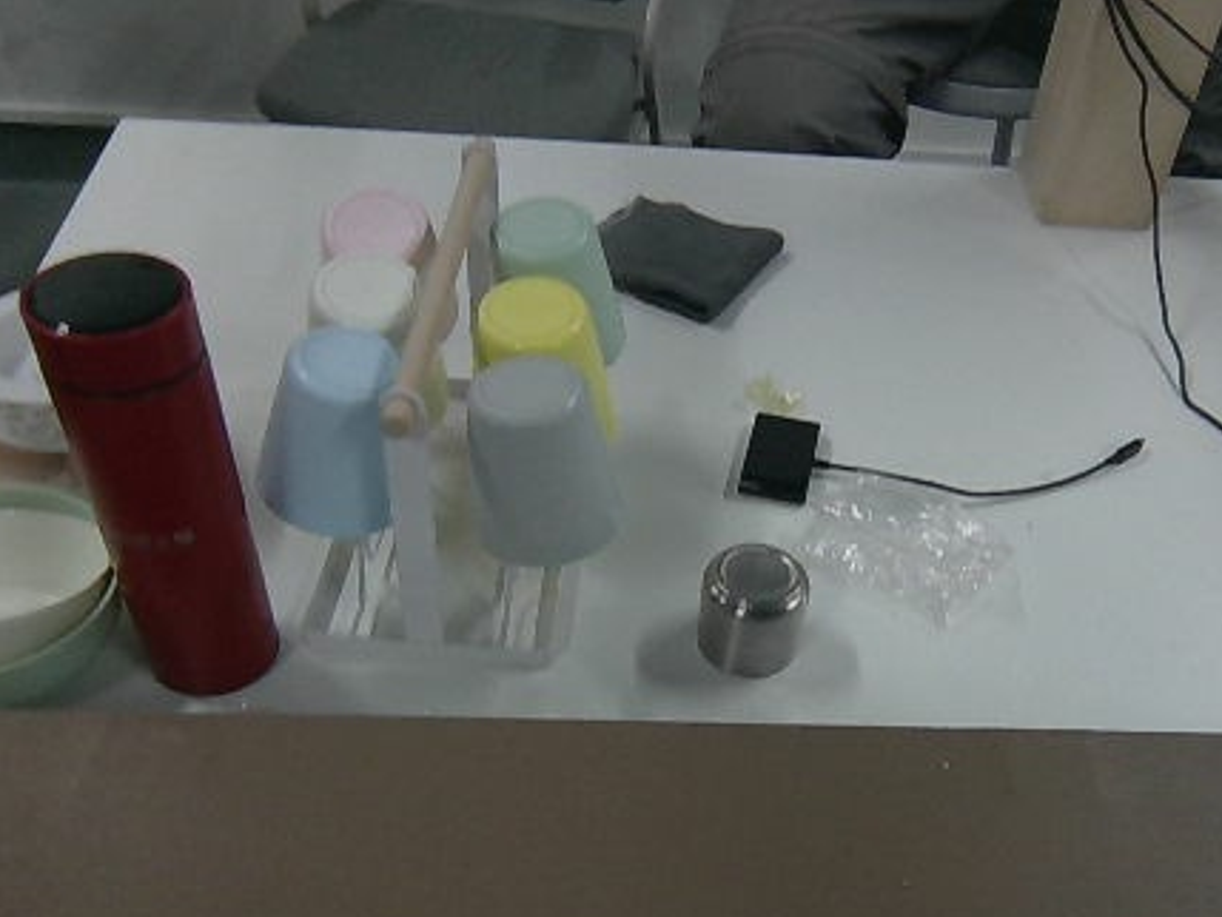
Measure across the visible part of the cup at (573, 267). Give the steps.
Physical size ≈ 8.3 cm
Endpoints: (505, 208), (619, 307)
Size in the image = √((619 − 505)² + (307 − 208)²) = 151 px
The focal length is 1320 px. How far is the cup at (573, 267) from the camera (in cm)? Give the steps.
Distance from the camera = focal length × physical size / size in the image = 1320 × 8.3 / 151 = 72.6 cm
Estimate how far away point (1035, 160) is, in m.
1.085
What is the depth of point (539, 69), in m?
1.883
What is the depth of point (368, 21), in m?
1.928
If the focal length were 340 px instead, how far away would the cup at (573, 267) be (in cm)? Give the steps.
Distance from the camera = focal length × physical size / size in the image = 340 × 8.3 / 151 = 18.7 cm
